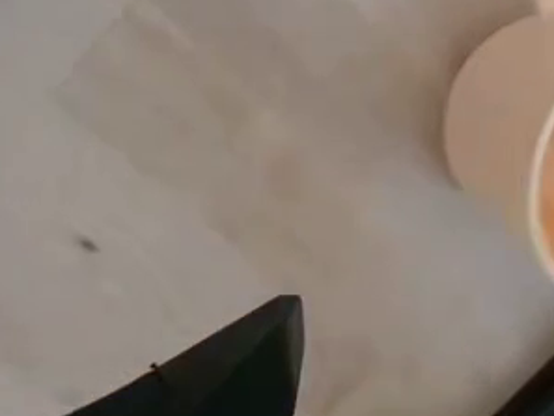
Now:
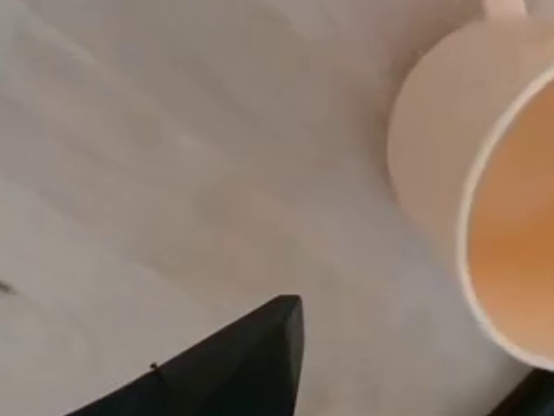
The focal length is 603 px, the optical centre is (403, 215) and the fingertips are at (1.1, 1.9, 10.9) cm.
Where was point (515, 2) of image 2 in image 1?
out of view
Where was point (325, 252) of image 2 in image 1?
[378, 229]
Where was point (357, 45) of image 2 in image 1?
[418, 36]
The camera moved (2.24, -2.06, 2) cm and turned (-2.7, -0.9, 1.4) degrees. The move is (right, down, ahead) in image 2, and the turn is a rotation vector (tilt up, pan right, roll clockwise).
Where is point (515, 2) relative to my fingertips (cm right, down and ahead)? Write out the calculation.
In image 1: out of view, so can't triangulate
Depth: about 18.3 cm
Right of the camera = (x - centre x) * depth / focal length = (515 - 403) * 18.3 / 603 = 3.4 cm
Down from the camera = (y - centre y) * depth / focal length = (2 - 215) * 18.3 / 603 = -6.5 cm
From the fingertips = (right, down, depth) - fingertips = (3.4, -6.5, 18.3) - (1.1, 1.9, 10.9) = (2.3, -8.4, 7.4) cm
Between the fingers? no
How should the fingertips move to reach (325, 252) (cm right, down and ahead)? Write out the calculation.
In image 1: (378, 229)
Lens distortion: small
Corrected for the turn = (378, 229) rotated by (2.7, 0.9, -1.4) degrees = (387, 201)
Parallax in x = 387 - 325 = 62 px
Pixels from centre = 387 - 403 = -16 px
Depth = (focal length * move right - pixels from centre * move ahead) / parallax = (603 * 2.24 - (-16) * 2) / 62 = (1350.72 - (-32)) / 62 = 1382.72 / 62 = 22.3 cm
Right of the camera = (x - centre x) * depth / focal length = (325 - 403) * 22.3 / 603 = -2.9 cm
Down from the camera = (y - centre y) * depth / focal length = (252 - 215) * 22.3 / 603 = 1.4 cm
From the fingertips = (right, down, depth) - fingertips = (-2.9, 1.4, 22.3) - (1.1, 1.9, 10.9) = (-4.0, -0.5, 11.4) cm
Between the fingers? no
